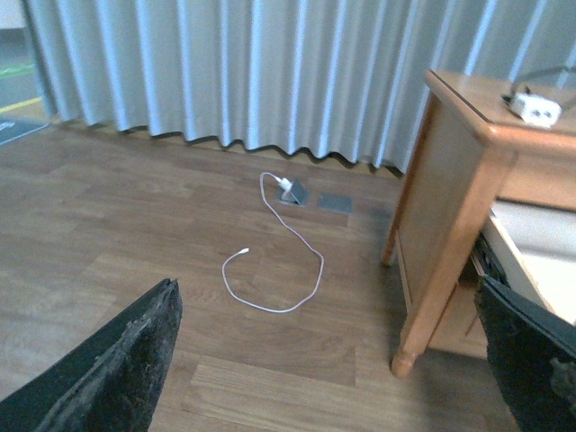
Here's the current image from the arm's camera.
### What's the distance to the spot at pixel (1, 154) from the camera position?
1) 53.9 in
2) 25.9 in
1

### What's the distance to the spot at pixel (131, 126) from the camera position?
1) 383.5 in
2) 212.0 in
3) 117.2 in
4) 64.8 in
4

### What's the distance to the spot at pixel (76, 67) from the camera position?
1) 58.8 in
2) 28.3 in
1

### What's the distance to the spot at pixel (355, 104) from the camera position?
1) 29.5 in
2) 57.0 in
2

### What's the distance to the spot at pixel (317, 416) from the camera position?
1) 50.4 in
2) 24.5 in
2

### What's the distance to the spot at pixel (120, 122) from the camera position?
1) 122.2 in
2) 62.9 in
2

